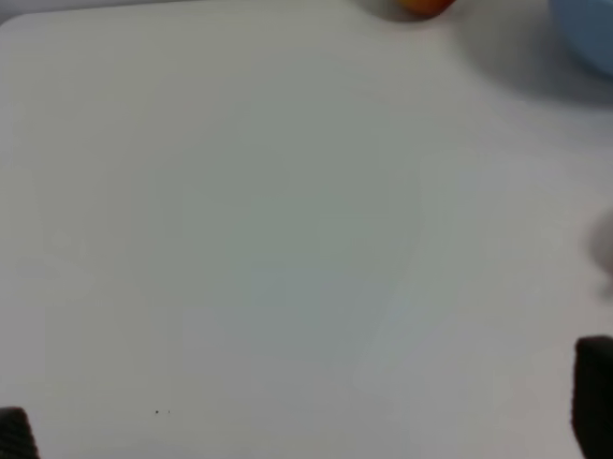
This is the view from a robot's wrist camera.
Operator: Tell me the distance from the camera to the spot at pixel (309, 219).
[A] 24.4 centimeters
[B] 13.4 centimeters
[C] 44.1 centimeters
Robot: [C]
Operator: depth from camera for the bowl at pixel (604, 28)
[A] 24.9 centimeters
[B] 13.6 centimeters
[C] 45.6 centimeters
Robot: [C]
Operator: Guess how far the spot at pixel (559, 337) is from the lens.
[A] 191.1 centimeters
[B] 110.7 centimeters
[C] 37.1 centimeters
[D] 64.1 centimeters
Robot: [C]
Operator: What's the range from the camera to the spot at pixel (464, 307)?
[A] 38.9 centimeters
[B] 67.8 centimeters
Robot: [A]
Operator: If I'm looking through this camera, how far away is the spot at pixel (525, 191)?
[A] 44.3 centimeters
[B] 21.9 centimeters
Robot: [A]
